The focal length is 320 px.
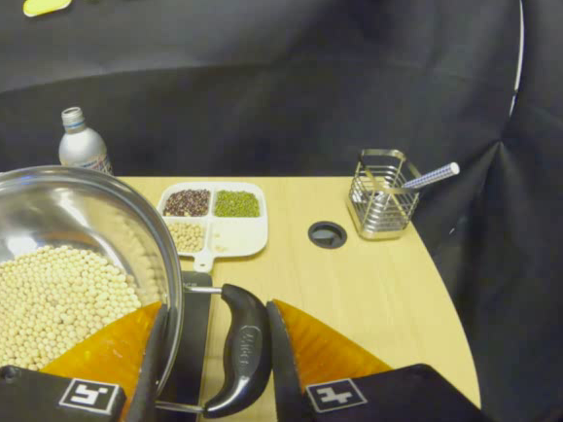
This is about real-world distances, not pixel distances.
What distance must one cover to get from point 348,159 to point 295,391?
0.643 meters

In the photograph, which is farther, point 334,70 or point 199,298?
point 334,70

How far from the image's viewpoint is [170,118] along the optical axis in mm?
562

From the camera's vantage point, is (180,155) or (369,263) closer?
(369,263)

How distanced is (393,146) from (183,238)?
0.504 m

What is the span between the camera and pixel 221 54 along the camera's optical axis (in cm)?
49.4

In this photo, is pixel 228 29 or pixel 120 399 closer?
pixel 120 399

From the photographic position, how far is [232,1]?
43.0 cm

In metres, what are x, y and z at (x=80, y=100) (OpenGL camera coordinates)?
(-0.396, 0.251, -0.498)

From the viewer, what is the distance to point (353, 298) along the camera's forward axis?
1.121ft

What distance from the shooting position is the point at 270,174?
686mm

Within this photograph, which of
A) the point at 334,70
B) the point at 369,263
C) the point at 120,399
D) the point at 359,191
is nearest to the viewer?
the point at 120,399

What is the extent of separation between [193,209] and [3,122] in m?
0.547

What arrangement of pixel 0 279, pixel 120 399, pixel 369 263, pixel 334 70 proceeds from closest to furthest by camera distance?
1. pixel 120 399
2. pixel 0 279
3. pixel 369 263
4. pixel 334 70

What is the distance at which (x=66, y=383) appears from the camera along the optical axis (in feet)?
0.189

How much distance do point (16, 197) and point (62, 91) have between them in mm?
441

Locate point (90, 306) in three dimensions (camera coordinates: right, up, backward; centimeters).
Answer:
(-12.4, -7.8, -17.6)

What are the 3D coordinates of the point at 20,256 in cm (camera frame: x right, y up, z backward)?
(-21.3, -5.0, -19.3)

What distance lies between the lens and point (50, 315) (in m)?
0.162

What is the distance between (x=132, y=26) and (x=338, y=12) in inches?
15.15

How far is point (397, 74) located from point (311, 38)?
0.633ft

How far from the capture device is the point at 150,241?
0.180m

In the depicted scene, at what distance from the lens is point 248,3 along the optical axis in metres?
0.435
